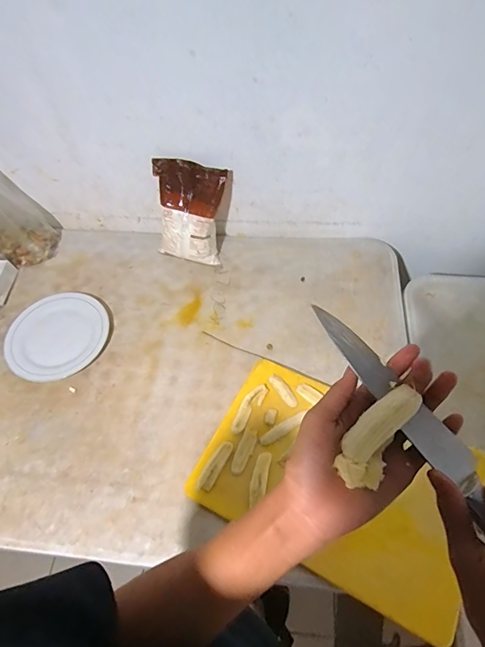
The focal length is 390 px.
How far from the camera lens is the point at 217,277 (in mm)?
960

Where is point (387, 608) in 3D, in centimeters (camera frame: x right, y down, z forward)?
(21.0, 41.4, 56.5)

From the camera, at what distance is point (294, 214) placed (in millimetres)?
956

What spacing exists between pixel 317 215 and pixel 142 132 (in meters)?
0.435

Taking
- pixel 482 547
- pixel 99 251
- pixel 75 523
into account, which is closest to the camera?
pixel 482 547

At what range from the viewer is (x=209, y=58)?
67.9 centimetres

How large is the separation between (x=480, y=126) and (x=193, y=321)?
725 millimetres

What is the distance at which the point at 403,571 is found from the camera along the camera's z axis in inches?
22.83

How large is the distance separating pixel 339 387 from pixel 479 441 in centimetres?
55.4

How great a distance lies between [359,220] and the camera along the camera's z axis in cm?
95.5

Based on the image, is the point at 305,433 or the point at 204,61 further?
the point at 204,61

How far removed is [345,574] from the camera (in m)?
0.622

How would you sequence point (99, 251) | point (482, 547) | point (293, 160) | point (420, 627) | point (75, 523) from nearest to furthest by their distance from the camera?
point (482, 547), point (420, 627), point (75, 523), point (293, 160), point (99, 251)

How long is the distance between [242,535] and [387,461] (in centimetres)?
13.5

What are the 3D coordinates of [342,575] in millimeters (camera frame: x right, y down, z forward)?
(159, 403, 622)

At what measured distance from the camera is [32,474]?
0.720 meters

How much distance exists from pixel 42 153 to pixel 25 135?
4.6 centimetres

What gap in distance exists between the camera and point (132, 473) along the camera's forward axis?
28.10 inches

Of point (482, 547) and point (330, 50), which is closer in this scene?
point (482, 547)

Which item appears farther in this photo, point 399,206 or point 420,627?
point 399,206

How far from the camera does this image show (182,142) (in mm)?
811

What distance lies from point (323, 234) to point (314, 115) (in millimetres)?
292

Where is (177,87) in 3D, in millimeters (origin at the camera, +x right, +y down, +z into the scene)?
(-121, -439, 723)
